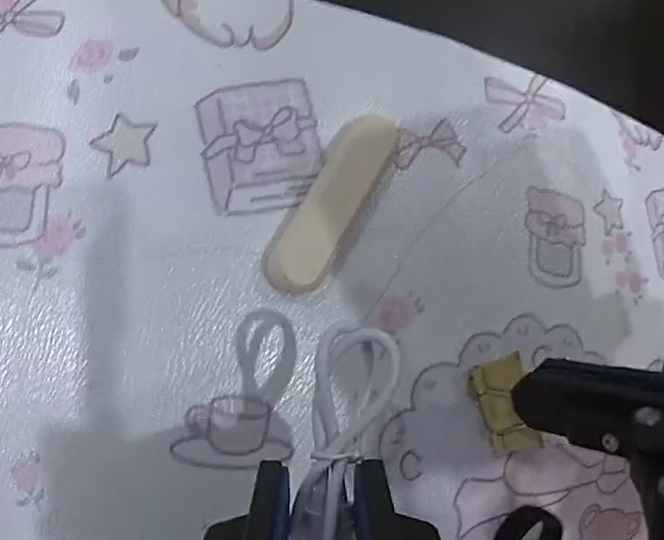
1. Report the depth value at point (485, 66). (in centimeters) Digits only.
19.1
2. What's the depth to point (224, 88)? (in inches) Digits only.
6.2
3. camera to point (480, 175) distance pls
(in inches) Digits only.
7.3
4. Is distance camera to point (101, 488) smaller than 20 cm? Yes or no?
Yes
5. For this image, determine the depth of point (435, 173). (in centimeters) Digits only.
17.9
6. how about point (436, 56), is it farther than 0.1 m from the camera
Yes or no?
Yes
